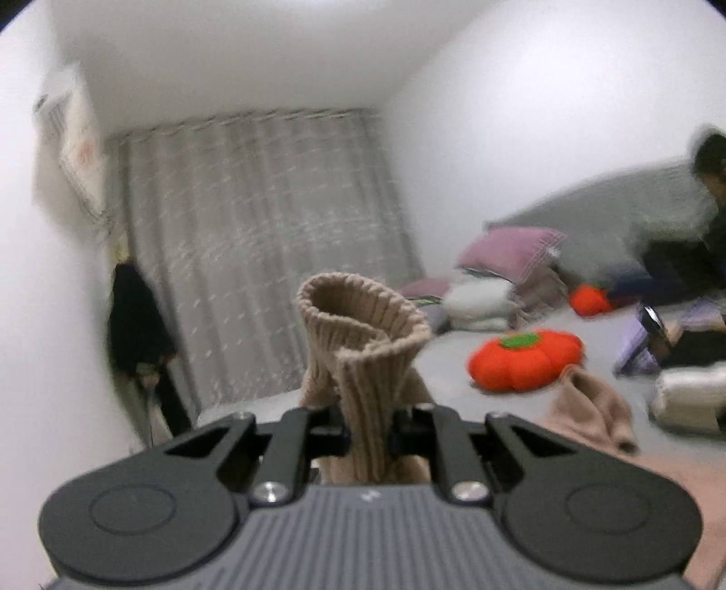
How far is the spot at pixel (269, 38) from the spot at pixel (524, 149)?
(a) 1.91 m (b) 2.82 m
a
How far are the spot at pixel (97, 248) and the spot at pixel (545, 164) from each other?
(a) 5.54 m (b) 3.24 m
b
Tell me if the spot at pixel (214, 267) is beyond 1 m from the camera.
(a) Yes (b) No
a
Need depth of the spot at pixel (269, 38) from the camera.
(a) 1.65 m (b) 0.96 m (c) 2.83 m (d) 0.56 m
a
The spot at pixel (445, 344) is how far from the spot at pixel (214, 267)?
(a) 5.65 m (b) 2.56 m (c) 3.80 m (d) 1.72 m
d
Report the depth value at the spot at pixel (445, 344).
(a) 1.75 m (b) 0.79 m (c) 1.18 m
a
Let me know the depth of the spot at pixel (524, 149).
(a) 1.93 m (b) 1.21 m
a
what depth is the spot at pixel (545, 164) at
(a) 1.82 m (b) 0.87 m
a
